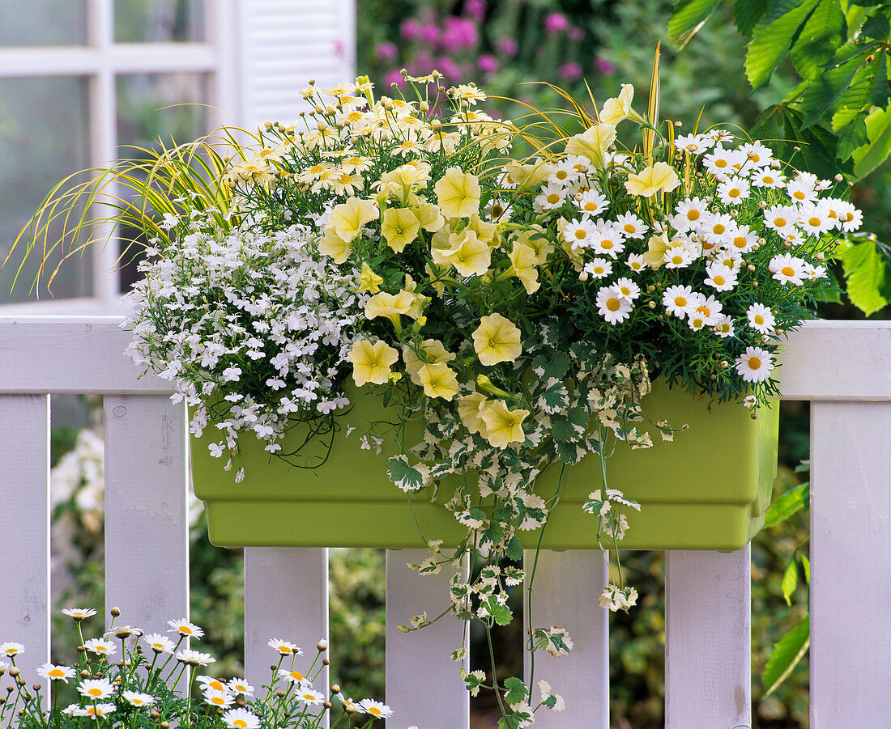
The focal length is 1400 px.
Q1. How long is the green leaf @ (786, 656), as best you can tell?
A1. 0.11 m

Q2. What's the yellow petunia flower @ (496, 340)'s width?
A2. 0.05 m

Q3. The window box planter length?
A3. 0.58 m

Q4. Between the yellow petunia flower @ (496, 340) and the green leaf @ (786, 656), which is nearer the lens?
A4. the yellow petunia flower

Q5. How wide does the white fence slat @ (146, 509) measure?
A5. 0.09 m

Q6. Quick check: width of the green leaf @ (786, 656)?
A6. 0.03 m

